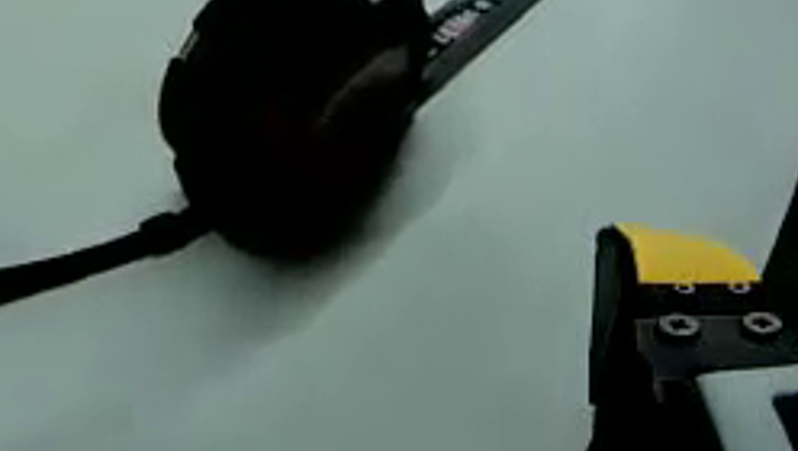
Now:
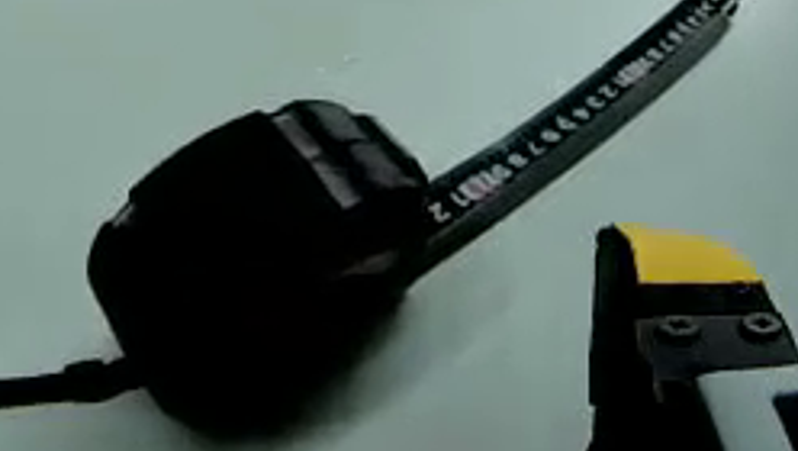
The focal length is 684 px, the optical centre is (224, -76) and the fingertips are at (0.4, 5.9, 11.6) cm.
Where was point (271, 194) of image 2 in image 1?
[312, 1]
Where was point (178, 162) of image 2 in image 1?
out of view
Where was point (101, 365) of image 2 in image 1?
[172, 217]
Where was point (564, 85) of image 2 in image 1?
out of view
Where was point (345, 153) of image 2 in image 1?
out of view
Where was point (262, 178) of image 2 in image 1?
out of view
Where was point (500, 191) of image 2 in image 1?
[473, 29]
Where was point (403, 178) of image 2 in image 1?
out of view
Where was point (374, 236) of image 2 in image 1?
[392, 33]
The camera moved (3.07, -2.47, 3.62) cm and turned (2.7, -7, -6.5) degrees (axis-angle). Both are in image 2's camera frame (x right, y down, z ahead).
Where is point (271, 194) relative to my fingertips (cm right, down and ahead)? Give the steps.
Same point in image 1: (312, 1)
Lens distortion: too large to triangulate
Depth ~ 13.1 cm
Right of the camera ~ 1.0 cm
Down from the camera ~ 5.5 cm
From the fingertips = (right, down, depth) - fingertips = (1.0, 5.5, 13.1) - (0.4, 5.9, 11.6) = (0.6, -0.4, 1.5) cm
Between the fingers? no
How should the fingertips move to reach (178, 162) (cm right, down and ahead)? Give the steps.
Same point in image 1: out of view, so can't triangulate
Depth ~ 14.1 cm
Right of the camera ~ -1.0 cm
Down from the camera ~ 5.1 cm
From the fingertips = (right, down, depth) - fingertips = (-1.0, 5.1, 14.1) - (0.4, 5.9, 11.6) = (-1.4, -0.8, 2.5) cm
Between the fingers? no
